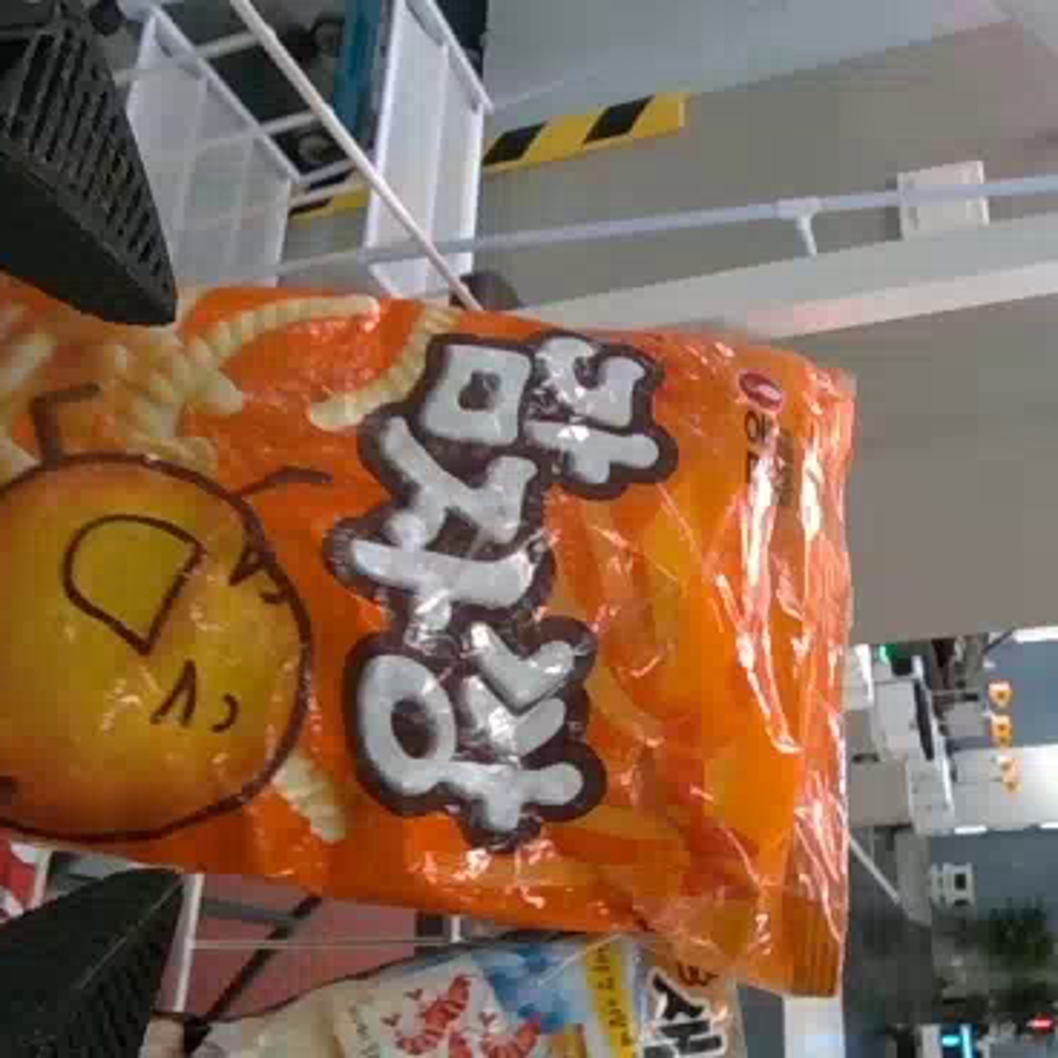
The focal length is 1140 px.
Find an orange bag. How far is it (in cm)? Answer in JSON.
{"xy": [380, 599], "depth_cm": 23.2}
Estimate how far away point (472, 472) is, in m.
0.245
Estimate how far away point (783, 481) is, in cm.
26.7
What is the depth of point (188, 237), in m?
1.746
